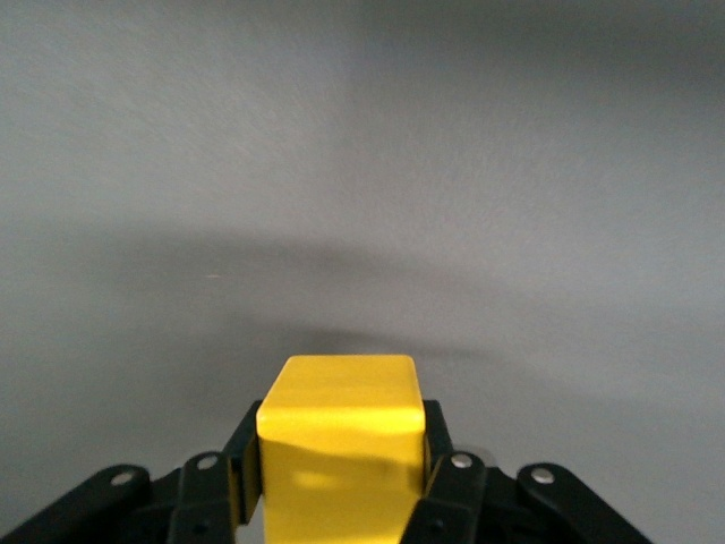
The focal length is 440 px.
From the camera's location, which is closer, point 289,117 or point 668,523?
point 289,117

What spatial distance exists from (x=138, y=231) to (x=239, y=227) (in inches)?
2.20

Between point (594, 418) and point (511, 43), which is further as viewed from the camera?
point (594, 418)

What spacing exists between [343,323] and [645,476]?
0.641 feet

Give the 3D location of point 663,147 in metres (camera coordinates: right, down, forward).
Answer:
(0.151, -0.064, 0.220)

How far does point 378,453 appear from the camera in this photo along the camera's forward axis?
0.124 meters

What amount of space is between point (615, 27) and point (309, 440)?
234 millimetres

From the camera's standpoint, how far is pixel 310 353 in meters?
0.245

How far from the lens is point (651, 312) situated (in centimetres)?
23.4

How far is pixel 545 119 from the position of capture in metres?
0.220

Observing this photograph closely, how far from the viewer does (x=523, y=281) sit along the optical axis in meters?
0.234

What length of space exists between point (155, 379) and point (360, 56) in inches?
8.23

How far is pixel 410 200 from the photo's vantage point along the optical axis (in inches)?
9.00

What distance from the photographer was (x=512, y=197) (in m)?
0.227

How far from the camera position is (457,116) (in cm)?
22.1

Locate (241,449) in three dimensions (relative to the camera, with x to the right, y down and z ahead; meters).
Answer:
(-0.036, 0.051, 0.127)

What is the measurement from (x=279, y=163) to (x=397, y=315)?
10.2cm

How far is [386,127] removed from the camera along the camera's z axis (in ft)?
0.731

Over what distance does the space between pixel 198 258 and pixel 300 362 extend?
10.6 centimetres

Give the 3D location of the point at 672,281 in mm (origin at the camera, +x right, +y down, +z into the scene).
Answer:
(163, 4, 231)

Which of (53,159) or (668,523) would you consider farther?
(668,523)
